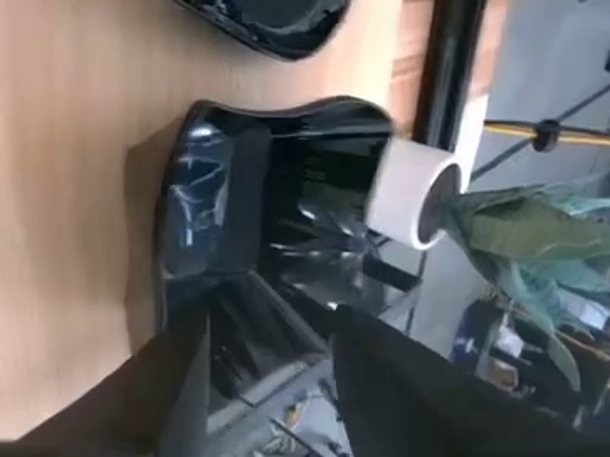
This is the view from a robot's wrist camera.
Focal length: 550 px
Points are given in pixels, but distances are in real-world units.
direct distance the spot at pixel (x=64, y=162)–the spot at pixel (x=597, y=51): 177.0 inches
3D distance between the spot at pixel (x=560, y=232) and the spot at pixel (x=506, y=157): 131.3 inches
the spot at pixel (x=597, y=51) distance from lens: 156.8 inches
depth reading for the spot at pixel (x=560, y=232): 17.2 inches
